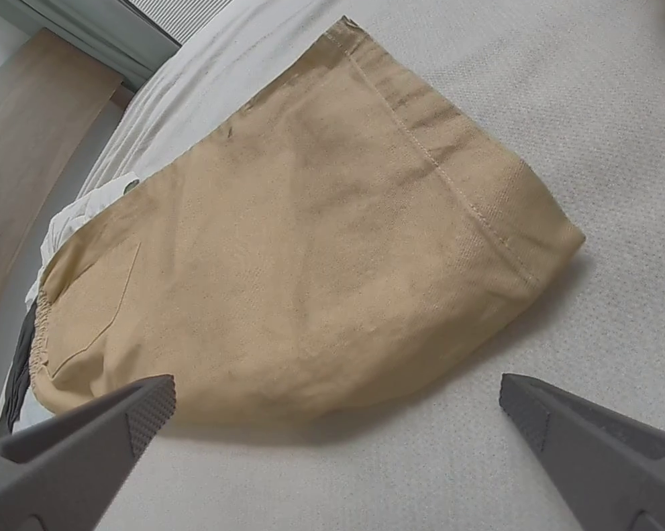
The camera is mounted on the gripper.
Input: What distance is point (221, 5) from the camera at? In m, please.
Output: 0.964 m
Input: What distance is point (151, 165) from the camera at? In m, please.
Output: 0.452 m
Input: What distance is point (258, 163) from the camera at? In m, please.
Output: 0.226 m
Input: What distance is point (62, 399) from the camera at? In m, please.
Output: 0.274 m
